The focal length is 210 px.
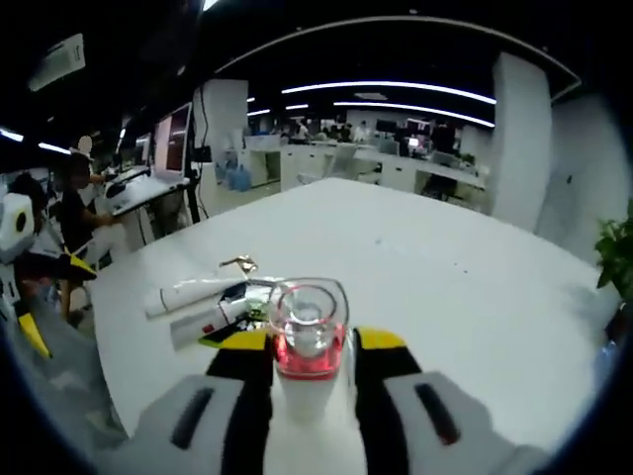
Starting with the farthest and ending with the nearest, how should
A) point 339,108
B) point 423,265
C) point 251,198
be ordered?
1. point 339,108
2. point 251,198
3. point 423,265

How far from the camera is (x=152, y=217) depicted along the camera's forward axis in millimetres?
1467

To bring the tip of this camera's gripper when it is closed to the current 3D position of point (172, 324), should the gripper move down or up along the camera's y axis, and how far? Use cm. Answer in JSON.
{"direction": "down", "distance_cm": 6.2}

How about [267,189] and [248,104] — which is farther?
[248,104]

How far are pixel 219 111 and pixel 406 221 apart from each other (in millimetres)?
4841

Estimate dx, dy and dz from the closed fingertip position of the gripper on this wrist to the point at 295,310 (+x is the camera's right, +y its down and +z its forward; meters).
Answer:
(-0.020, -0.022, -0.038)

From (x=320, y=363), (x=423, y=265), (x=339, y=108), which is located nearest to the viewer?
(x=320, y=363)

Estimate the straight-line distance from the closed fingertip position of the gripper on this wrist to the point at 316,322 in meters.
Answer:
0.05

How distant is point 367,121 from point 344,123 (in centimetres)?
63.6

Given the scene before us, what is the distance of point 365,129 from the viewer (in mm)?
4927

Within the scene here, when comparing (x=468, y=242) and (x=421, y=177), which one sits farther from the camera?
(x=421, y=177)

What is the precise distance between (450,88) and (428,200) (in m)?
4.29

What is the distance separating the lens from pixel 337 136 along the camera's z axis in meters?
4.93

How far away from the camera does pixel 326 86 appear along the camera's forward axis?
167.76 inches

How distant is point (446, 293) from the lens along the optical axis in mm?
314

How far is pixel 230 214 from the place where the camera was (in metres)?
0.64

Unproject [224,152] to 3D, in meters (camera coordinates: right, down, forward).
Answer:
(-1.934, -1.796, 3.891)

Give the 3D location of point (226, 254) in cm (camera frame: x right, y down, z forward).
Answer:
(-19.5, 4.0, 42.8)

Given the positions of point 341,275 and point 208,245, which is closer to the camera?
point 341,275

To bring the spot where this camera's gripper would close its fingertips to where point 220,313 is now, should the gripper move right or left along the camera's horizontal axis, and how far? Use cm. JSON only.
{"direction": "left", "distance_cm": 13.5}

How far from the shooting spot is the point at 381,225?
0.57 meters

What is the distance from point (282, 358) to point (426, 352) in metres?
0.23

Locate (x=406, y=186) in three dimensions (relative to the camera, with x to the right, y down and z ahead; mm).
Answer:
(985, -539, 2032)

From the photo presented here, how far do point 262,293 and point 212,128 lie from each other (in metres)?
4.70

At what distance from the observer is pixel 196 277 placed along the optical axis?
0.35m

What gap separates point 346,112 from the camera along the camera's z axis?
495.9 centimetres

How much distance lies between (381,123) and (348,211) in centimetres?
515.8
